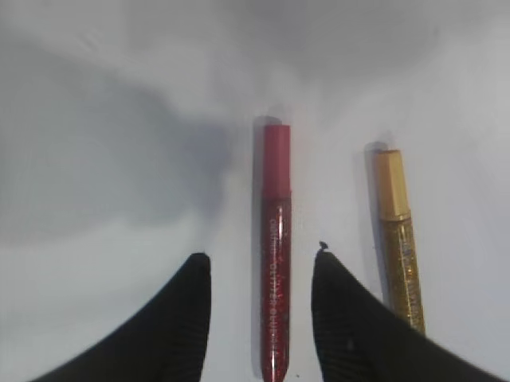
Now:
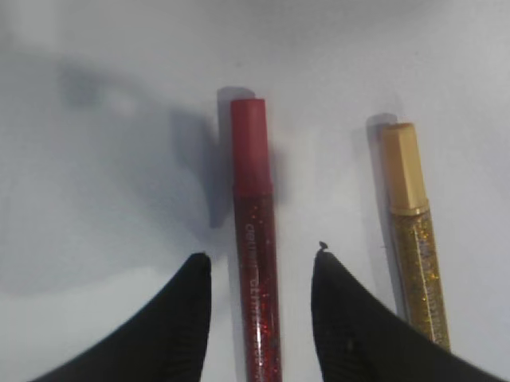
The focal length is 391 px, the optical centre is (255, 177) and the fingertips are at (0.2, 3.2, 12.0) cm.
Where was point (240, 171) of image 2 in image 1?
[268, 179]
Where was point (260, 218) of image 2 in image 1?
[281, 215]
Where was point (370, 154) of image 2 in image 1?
[366, 172]
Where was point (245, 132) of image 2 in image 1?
[274, 149]
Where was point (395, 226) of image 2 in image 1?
[383, 229]
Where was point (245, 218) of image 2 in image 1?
[269, 214]
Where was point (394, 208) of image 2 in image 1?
[383, 214]
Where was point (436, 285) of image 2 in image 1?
[414, 278]
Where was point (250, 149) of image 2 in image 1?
[277, 162]
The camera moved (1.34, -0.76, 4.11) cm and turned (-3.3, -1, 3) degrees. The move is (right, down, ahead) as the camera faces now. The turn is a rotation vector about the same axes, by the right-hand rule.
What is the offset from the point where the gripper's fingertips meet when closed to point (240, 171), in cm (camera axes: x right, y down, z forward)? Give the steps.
In image 1: (268, 179)
Lens distortion: small
Without the rotation = (268, 179) rotated by (3.3, 1, -3) degrees = (274, 156)
Parallax in x = 274 - 240 = 34 px
Pixels from centre = 274 - 255 = 19 px
Depth = (focal length * move right - pixels from centre * move ahead) / parallax = (391 * 1.34 - 19 * 4.11) / 34 = (523.94 - 78.09) / 34 = 445.85 / 34 = 13.1 cm
Right of the camera = (x - centre x) * depth / focal length = (240 - 255) * 13.1 / 391 = -0.5 cm
Down from the camera = (y - centre y) * depth / focal length = (171 - 177) * 13.1 / 391 = -0.2 cm
From the fingertips = (right, down, depth) - fingertips = (-0.5, -0.2, 13.1) - (0.2, 3.2, 12.0) = (-0.7, -3.4, 1.1) cm
Between the fingers? no
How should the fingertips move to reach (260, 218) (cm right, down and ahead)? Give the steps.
In image 1: (281, 215)
Lens distortion: small
Without the rotation = (281, 215) rotated by (3.3, 1, -3) degrees = (289, 191)
Parallax in x = 289 - 260 = 29 px
Pixels from centre = 289 - 255 = 34 px
Depth = (focal length * move right - pixels from centre * move ahead) / parallax = (391 * 1.34 - 34 * 4.11) / 29 = (523.94 - 139.74) / 29 = 384.2 / 29 = 13.2 cm
Right of the camera = (x - centre x) * depth / focal length = (260 - 255) * 13.2 / 391 = 0.2 cm
Down from the camera = (y - centre y) * depth / focal length = (218 - 177) * 13.2 / 391 = 1.4 cm
From the fingertips = (right, down, depth) - fingertips = (0.2, 1.4, 13.2) - (0.2, 3.2, 12.0) = (0.0, -1.8, 1.2) cm
Between the fingers? no
